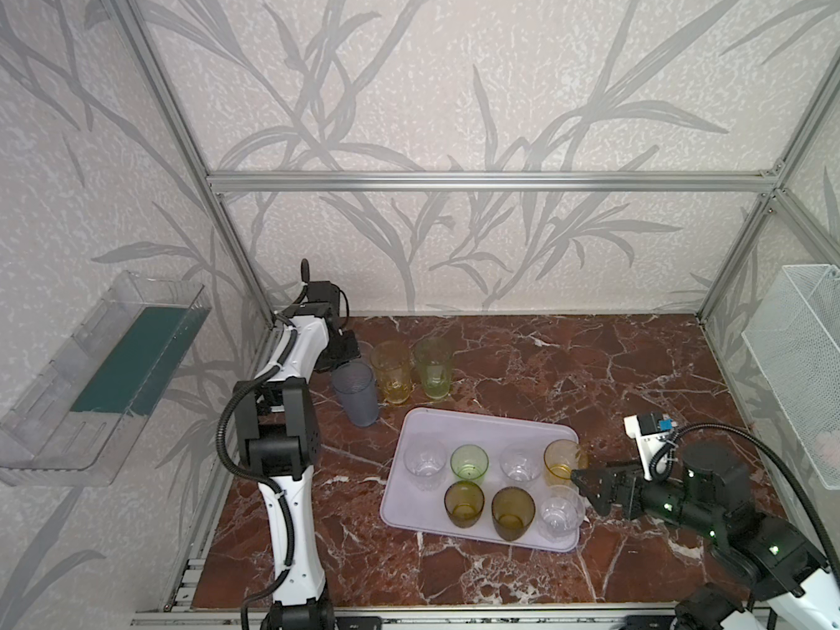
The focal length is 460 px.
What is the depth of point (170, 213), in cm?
88.8
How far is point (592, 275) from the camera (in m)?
1.201
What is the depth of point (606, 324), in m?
1.223
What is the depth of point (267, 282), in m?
1.191
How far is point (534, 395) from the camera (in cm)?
107.9
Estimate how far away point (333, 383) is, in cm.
92.4
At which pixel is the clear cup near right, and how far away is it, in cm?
(520, 465), 95.5 cm
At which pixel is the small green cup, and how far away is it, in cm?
(468, 461), 93.0 cm
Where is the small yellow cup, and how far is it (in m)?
(558, 463), 0.929 m
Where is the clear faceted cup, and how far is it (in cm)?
(425, 456), 89.8 cm
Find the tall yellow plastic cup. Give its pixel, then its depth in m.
(396, 374), 0.998 m
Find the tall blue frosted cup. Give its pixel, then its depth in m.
(358, 390), 0.915 m
